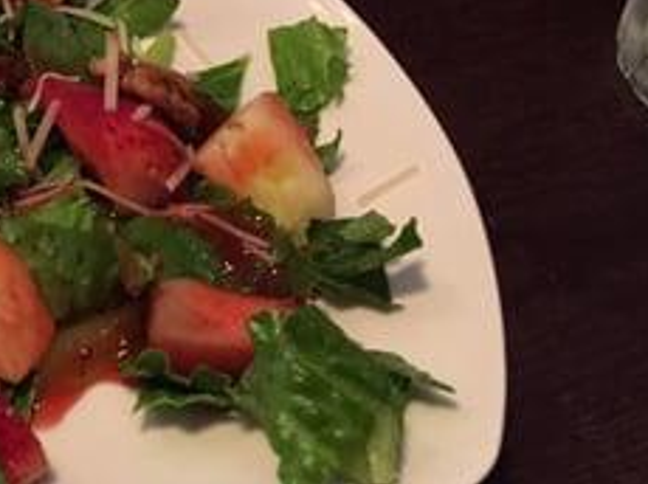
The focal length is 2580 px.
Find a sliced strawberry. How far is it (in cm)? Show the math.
Pixel: (116, 142)
Opposite edges: (43, 83), (170, 189)
Span in the image = √((170 - 43)² + (189 - 83)²) = 165 px
Physical span ≈ 4.3 cm
Distance = focal length × physical span / span in the image = 2580 × 4.3 / 165 = 67.2 cm
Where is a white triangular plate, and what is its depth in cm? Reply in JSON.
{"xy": [100, 443], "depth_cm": 62.5}
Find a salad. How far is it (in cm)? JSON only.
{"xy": [29, 229], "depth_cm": 63.7}
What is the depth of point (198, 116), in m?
0.687
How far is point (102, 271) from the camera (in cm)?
63.9
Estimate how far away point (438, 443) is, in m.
0.612
